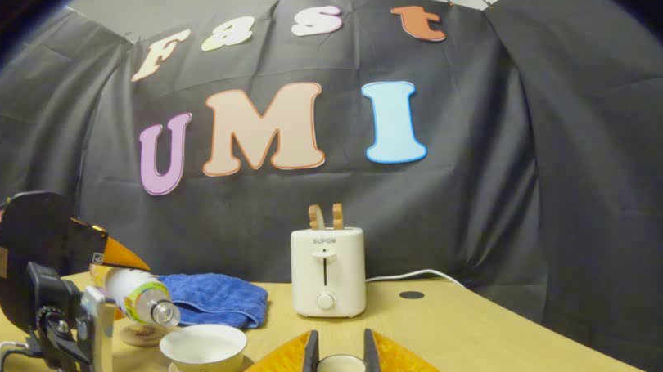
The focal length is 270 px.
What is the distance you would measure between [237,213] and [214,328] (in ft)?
1.865

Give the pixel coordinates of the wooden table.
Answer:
[515, 352]

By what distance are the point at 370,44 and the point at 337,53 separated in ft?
0.435

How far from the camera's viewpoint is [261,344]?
0.311 metres

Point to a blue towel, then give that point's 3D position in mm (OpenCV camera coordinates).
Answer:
(216, 300), at (-225, 239, 420)

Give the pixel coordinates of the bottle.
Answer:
(140, 296)

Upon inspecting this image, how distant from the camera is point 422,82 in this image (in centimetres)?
81.7

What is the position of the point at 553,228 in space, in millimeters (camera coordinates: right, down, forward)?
(738, 123, 630)

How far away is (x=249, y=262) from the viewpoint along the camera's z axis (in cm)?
76.5

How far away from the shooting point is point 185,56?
0.897 meters

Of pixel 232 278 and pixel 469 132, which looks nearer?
pixel 232 278

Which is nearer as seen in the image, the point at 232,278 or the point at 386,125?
the point at 232,278

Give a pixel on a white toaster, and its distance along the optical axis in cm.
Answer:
[327,270], 44.6 cm

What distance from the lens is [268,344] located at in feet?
1.026

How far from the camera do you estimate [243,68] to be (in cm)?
84.3

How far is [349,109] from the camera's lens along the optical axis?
32.15 inches

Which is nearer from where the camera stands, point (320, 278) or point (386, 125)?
point (320, 278)

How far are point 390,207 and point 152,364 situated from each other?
2.363ft

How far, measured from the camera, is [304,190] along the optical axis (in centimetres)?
79.2

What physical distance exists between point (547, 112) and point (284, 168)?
93.2cm

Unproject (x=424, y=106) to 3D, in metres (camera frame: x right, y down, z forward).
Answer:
(0.303, -0.311, 0.804)
